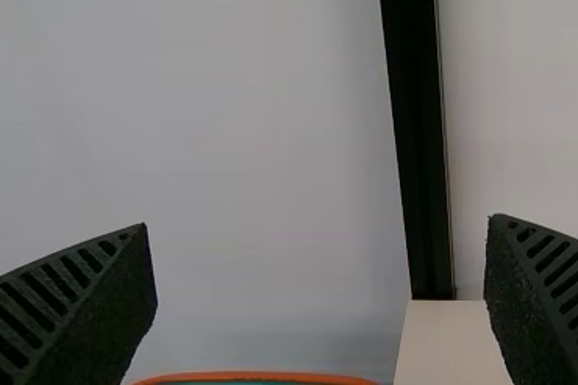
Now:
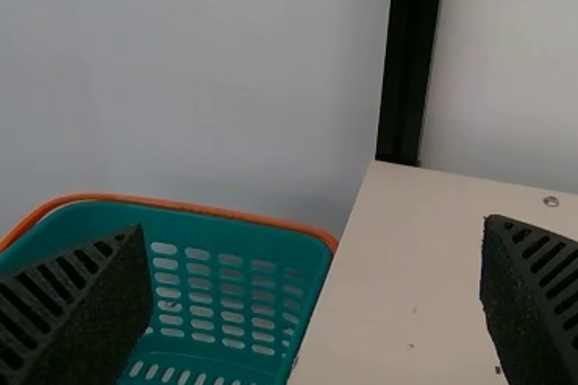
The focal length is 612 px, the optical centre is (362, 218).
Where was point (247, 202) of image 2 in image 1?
[297, 348]
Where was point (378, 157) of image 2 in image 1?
[415, 295]
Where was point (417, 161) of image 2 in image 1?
[453, 294]
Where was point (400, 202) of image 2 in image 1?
[443, 349]
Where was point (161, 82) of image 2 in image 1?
[197, 254]
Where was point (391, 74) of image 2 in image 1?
[411, 218]
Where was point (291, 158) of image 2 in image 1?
[331, 303]
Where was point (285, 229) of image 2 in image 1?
out of view
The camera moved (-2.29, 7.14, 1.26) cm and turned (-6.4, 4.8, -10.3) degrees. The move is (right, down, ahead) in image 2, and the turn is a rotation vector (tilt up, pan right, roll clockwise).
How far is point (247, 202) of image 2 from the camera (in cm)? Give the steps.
Same point in image 1: (297, 348)
Lens distortion: small
Without the rotation = (297, 348) rotated by (6.4, -4.8, 10.3) degrees = (230, 261)
Parallax in y = 261 - 202 = 59 px
Pixels from centre = 261 - 218 = 43 px
Depth = (focal length · move down - pixels from centre · move ahead) / parallax = (612 · 7.14 - 43 · 1.26) / 59 = (4369.68 - 54.18) / 59 = 4315.5 / 59 = 73.1 cm
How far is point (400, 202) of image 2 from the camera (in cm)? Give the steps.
Same point in image 1: (443, 349)
Lens distortion: small
Without the rotation = (443, 349) rotated by (6.4, -4.8, 10.3) degrees = (372, 286)
Parallax in y = 286 - 202 = 84 px
Pixels from centre = 286 - 218 = 68 px
Depth = (focal length · move down - pixels from centre · move ahead) / parallax = (612 · 7.14 - 68 · 1.26) / 84 = (4369.68 - 85.68) / 84 = 4284 / 84 = 51.0 cm
